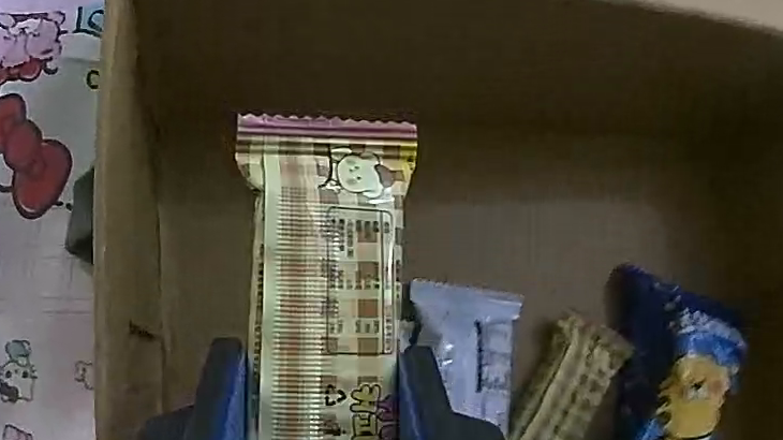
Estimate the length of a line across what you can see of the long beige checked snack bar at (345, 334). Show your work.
Physical span ≈ 2.8 cm
Edges: (248, 334), (401, 334)
Span in pixels = 401 - 248 = 153 px
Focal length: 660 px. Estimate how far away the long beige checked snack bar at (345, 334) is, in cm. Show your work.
Depth = focal length * physical span / span in pixels = 660 * 2.8 / 153 = 12.1 cm
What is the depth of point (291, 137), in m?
0.13
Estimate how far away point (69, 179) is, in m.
0.27
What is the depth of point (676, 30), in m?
0.18
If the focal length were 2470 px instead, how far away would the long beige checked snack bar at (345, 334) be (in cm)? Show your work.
Depth = focal length * physical span / span in pixels = 2470 * 2.8 / 153 = 45.2 cm
